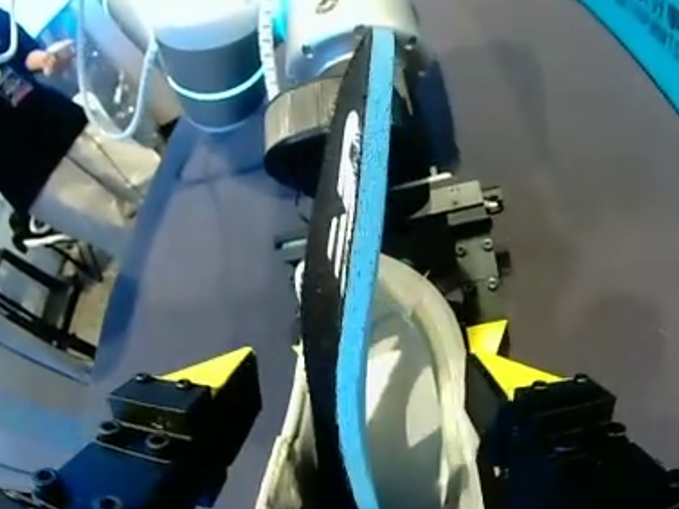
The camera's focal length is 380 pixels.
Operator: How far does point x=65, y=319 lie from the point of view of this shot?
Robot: 187.8 cm
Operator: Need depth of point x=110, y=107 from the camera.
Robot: 191.0 cm
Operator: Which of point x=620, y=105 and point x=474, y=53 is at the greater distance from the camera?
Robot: point x=474, y=53
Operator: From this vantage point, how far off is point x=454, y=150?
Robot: 29.8 cm
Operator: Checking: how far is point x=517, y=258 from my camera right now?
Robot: 23.1 cm
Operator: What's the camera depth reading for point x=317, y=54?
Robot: 20.5 cm
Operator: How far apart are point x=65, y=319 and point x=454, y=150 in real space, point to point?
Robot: 244.3 cm
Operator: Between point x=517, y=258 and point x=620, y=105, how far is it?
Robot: 17.8 cm
